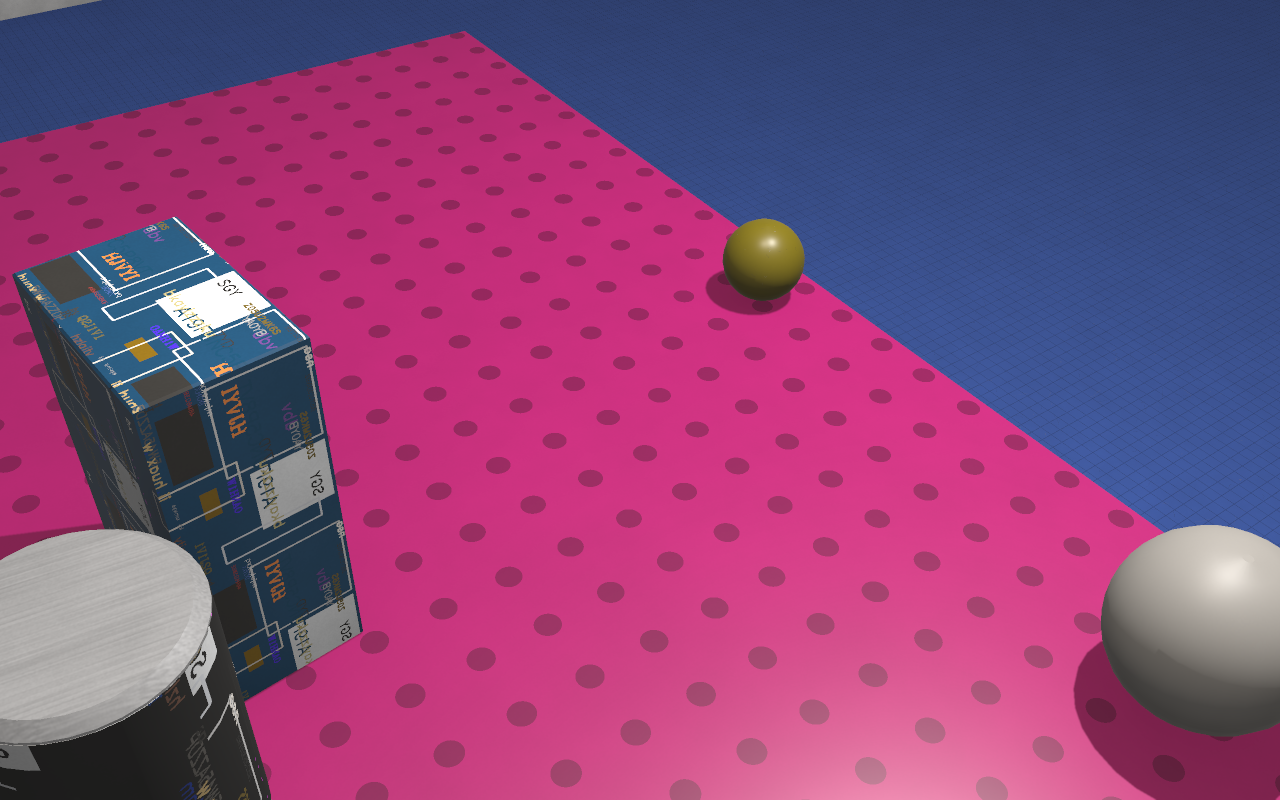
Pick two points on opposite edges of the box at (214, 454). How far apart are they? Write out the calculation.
Real size ≈ 16.7 cm
Edges: (133, 231), (293, 671)
Size in the image = √((293 − 133)² + (671 − 231)²) = 468 px
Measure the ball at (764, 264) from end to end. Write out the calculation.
Real size ≈ 4.1 cm
Edges: (764, 219), (764, 300)
Size in the image = 300 − 219 = 81 px
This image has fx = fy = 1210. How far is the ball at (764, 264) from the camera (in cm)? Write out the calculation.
Depth = focal length × real size ÷ size in the image = 1210 × 4.1 ÷ 81 = 61.2 cm
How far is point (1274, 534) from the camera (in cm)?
139.0
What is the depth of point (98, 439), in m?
0.401
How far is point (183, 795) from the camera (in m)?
0.341
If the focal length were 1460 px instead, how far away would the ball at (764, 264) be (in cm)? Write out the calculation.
Depth = focal length × real size ÷ size in the image = 1460 × 4.1 ÷ 81 = 73.9 cm
